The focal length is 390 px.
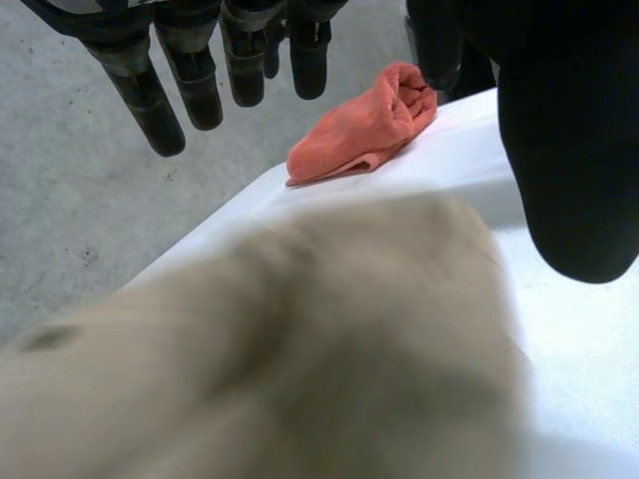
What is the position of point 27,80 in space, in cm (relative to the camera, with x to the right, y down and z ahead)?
(-43.9, -24.4, 58.3)

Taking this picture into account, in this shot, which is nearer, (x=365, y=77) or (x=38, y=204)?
(x=38, y=204)

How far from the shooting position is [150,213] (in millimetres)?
704

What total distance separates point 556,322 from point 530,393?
42 mm

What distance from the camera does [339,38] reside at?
1.169m

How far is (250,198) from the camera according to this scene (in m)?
0.743

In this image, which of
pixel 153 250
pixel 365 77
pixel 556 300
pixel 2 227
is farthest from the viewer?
pixel 365 77

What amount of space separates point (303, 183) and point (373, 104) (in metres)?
0.171

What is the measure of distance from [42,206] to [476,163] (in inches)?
23.84

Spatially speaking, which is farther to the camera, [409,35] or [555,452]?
[409,35]

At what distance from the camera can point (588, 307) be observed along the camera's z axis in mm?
186

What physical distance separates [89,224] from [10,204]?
0.344 feet

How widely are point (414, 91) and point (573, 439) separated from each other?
488mm

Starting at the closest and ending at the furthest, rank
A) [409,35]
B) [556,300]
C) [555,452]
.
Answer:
1. [555,452]
2. [556,300]
3. [409,35]

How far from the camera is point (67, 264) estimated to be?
1.971 ft

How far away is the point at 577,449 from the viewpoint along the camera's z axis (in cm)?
13.9

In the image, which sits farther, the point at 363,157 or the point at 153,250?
the point at 153,250

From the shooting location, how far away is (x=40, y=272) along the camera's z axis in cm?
57.4

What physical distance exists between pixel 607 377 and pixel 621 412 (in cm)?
1.6

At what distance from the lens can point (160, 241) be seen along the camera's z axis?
713 mm

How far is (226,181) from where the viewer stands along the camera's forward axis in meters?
0.832

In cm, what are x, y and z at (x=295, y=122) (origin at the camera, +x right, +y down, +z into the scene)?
(-6.5, -30.8, 99.9)

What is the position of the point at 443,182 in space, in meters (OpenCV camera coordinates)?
(0.121, -0.060, 0.385)
